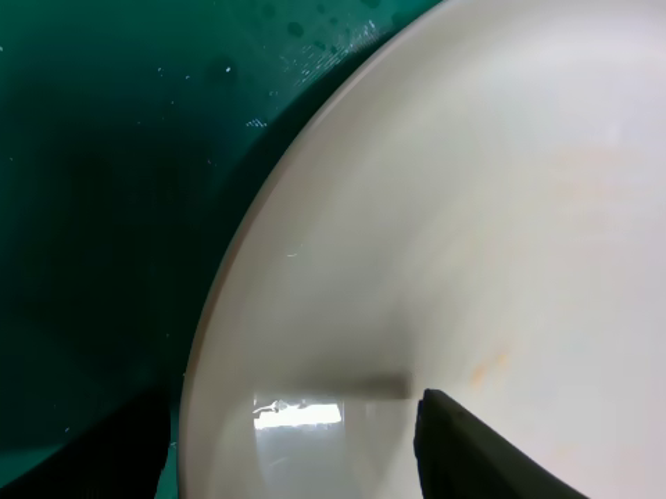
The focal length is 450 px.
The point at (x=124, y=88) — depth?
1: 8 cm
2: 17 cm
1
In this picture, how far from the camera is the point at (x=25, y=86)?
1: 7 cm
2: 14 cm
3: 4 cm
1
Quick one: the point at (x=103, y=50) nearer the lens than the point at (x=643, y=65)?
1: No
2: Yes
2
